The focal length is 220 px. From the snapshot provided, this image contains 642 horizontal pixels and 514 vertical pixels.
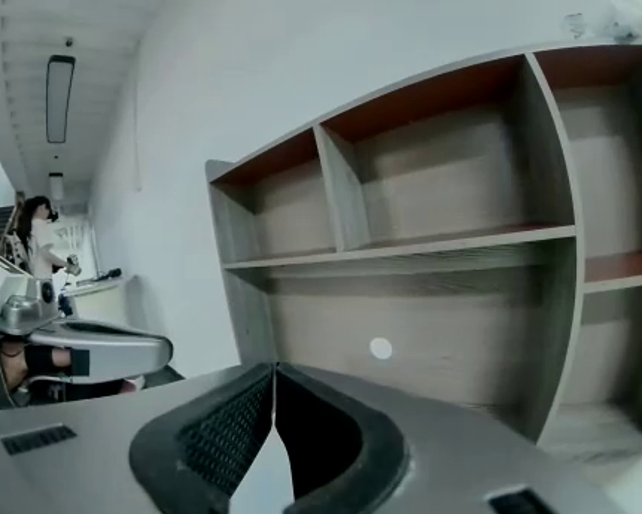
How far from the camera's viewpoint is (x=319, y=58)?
43.4 centimetres

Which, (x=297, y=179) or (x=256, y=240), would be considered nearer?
(x=297, y=179)

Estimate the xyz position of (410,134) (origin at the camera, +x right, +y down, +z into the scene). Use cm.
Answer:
(17.1, -22.0, 38.6)

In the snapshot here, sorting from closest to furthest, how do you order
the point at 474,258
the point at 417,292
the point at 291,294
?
the point at 474,258 < the point at 417,292 < the point at 291,294

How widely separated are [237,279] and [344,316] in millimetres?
276

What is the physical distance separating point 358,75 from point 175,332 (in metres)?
1.418

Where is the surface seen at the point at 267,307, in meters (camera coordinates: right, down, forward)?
(-0.148, 0.145, 0.618)

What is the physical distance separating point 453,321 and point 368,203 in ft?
0.902

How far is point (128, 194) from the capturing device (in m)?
1.248

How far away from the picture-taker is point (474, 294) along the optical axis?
1.237 feet

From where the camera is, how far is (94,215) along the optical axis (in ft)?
7.734

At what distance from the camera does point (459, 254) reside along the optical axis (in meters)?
0.367

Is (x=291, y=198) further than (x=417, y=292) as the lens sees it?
Yes

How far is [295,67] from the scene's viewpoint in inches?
18.36

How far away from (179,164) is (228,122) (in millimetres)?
371

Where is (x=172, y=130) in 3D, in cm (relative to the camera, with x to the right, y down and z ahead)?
(-66.3, -59.7, 81.2)

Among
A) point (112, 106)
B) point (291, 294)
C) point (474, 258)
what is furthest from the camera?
point (112, 106)

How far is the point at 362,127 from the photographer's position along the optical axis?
36.9 cm

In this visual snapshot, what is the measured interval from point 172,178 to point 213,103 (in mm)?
422

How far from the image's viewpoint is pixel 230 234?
1.739 ft

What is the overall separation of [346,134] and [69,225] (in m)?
5.003

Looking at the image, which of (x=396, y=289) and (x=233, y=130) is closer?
(x=396, y=289)

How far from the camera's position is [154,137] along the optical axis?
0.927 meters
